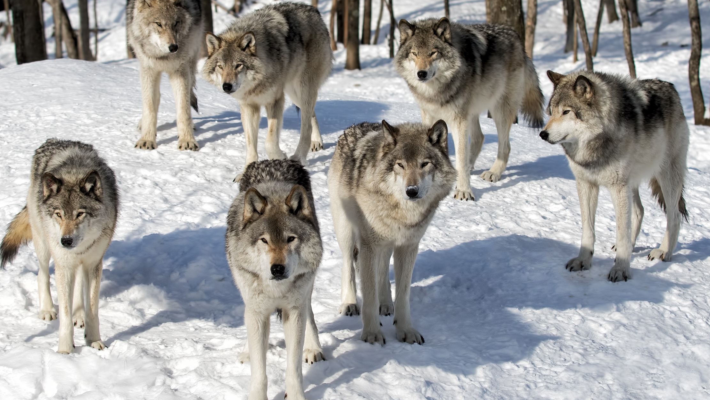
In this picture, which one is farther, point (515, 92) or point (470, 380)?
point (515, 92)

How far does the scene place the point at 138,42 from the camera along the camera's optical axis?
27.8 feet

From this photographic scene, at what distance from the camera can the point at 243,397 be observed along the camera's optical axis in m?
4.14

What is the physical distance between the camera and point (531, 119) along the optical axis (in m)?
9.41

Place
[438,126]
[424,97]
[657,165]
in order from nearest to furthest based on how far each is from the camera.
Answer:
1. [438,126]
2. [657,165]
3. [424,97]

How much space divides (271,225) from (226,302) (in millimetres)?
2282

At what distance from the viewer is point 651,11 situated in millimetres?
26337

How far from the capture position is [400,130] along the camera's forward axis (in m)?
5.15

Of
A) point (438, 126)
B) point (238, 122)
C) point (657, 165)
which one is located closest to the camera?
point (438, 126)

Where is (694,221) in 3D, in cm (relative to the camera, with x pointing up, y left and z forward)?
(-25, -398, 778)

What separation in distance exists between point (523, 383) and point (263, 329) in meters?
1.85

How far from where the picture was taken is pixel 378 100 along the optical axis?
13238 mm

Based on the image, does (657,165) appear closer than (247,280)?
No

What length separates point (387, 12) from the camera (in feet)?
95.5

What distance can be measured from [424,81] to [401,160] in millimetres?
3174

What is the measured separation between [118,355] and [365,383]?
180 cm

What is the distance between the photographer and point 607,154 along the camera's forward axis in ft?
19.8

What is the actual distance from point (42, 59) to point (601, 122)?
1348cm

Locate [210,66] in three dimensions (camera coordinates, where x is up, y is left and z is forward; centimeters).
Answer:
(155, 168, 771)

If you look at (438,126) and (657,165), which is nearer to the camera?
(438,126)

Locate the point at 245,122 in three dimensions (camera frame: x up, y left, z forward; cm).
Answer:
(95, 134, 808)

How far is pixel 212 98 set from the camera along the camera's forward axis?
459 inches

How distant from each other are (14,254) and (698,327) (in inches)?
226
